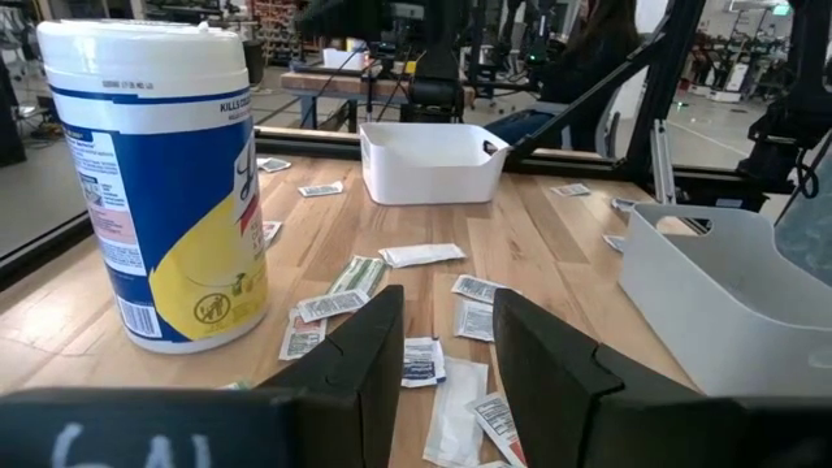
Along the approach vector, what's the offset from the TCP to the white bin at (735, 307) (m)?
0.142 m

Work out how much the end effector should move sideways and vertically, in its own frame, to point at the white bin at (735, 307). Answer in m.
Right by 0.194 m, then down by 0.079 m

